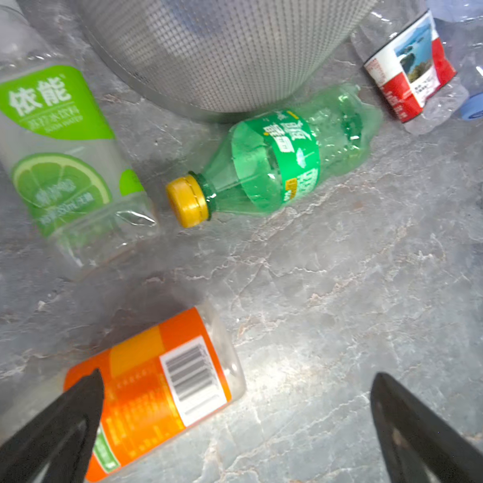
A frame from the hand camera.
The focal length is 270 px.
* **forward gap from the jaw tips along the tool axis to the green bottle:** 108 millimeters
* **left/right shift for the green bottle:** 35 millimeters right
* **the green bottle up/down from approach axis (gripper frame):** 58 millimeters up
